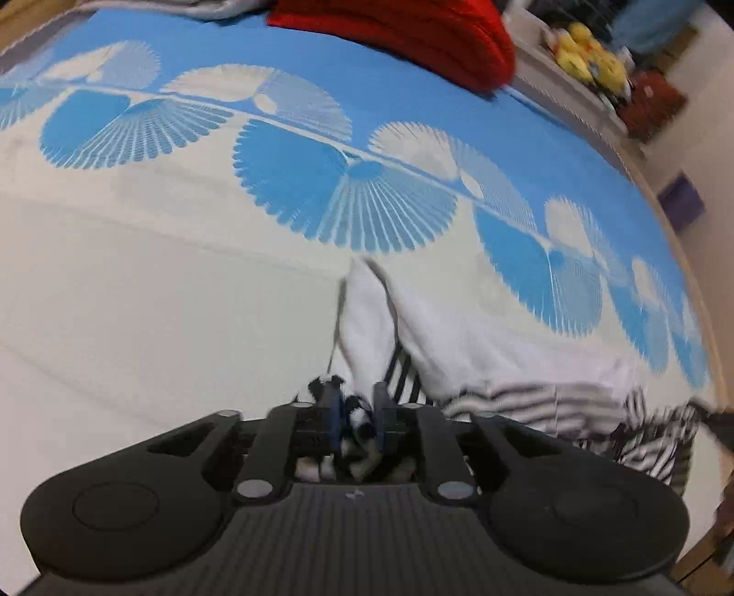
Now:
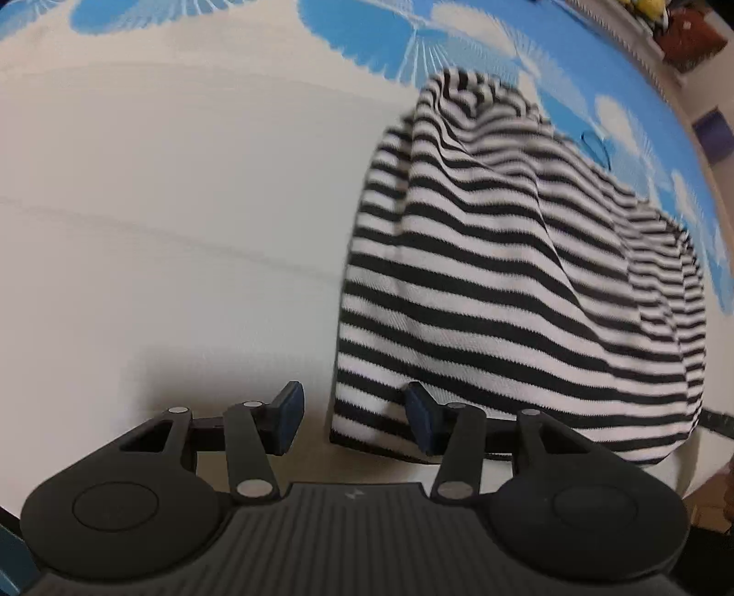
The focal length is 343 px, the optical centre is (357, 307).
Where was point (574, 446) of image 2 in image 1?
on the gripper
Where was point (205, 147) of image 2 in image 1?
[139, 319]
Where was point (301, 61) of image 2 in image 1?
[229, 222]
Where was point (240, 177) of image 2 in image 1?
[166, 352]
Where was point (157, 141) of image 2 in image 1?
[100, 306]
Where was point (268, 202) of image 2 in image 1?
[188, 378]
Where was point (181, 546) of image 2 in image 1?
on the gripper
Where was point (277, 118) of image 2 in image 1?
[201, 291]
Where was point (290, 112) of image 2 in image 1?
[212, 283]
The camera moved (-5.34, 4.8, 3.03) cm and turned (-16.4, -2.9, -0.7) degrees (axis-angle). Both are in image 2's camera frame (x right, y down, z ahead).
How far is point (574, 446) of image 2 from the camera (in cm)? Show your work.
Match in image 1: it moves with the camera, so can't triangulate
Depth by eye: about 7.2 cm
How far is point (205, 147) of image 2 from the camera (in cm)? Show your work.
Match in image 1: (139, 319)
Lens distortion: too large to triangulate
Depth by eye: about 19.1 cm
